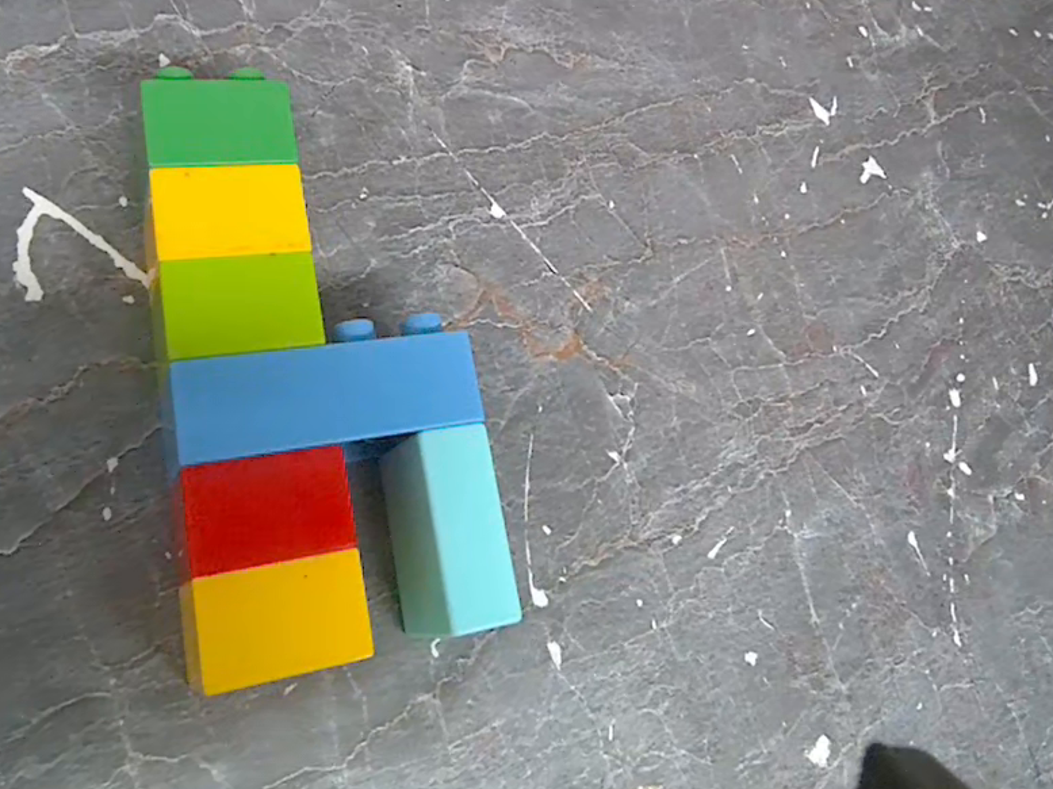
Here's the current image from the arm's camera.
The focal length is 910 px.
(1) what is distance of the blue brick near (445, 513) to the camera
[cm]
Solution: ~18.4 cm.
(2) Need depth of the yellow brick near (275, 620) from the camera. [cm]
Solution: ~16.7 cm.
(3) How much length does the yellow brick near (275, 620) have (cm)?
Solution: ~3.4 cm.
